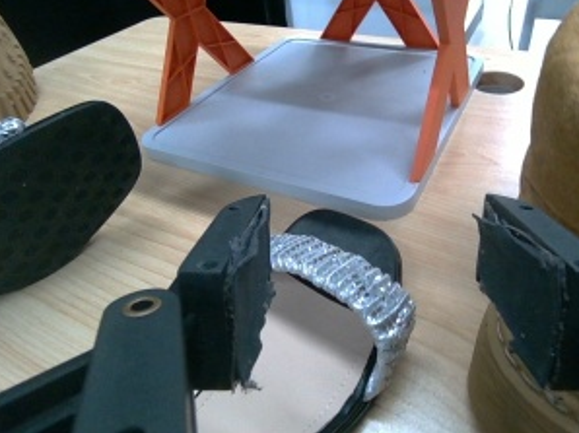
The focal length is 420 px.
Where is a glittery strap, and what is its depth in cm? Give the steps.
Location: (329, 266)
Opposite edges: (307, 236), (395, 359)
Size in the image = sqrt((395 - 307)^2 + (359 - 236)^2) = 151 px
True size: about 7.1 cm
Depth = focal length * true size / size in the image = 420 * 7.1 / 151 = 19.7 cm
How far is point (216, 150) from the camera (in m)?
0.337
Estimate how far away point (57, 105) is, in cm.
44.6
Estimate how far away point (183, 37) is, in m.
0.370
